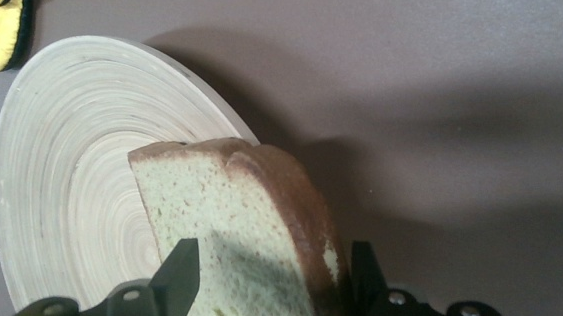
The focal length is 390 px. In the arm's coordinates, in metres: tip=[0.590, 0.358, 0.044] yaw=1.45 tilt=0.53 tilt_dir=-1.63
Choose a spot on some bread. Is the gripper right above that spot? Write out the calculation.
Bread: pixel (274, 297)
Going straight down, the gripper lands at: (277, 260)
Offset right in the image: about 0.008 m
Offset up in the image: about -0.007 m
Image right, in the arm's axes = (cos(yaw), sin(yaw)) = (cos(1.45), sin(1.45)) = (0.121, 0.993)
Image up, in the arm's axes = (-sin(yaw), cos(yaw)) = (-0.993, 0.121)
Move = offset right * image right + offset up * image up = 0.008 * (0.121, 0.993) + (-0.007) * (-0.993, 0.121) = (0.008, 0.007) m
Target = tip + move = (0.590, 0.358) + (0.008, 0.007) = (0.598, 0.365) m
Length of the move = sqrt(0.008^2 + 0.007^2) = 0.011 m
Lined up (within 0.02 m)? 0.011 < 0.02, so yes
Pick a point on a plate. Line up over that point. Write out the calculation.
Plate: pixel (94, 98)
Going straight down, the gripper lands at: (277, 260)
Offset right in the image: about -0.149 m
Offset up in the image: about 0.061 m
Image right, in the arm's axes = (cos(yaw), sin(yaw)) = (cos(1.45), sin(1.45)) = (0.121, 0.993)
Image up, in the arm's axes = (-sin(yaw), cos(yaw)) = (-0.993, 0.121)
Move = offset right * image right + offset up * image up = -0.149 * (0.121, 0.993) + 0.061 * (-0.993, 0.121) = (-0.079, -0.141) m
Target = tip + move = (0.590, 0.358) + (-0.079, -0.141) = (0.511, 0.217) m
Length of the move = sqrt((-0.079)^2 + (-0.141)^2) = 0.162 m
Lined up before moving (within 0.02 m)? 0.162 >= 0.02, so no
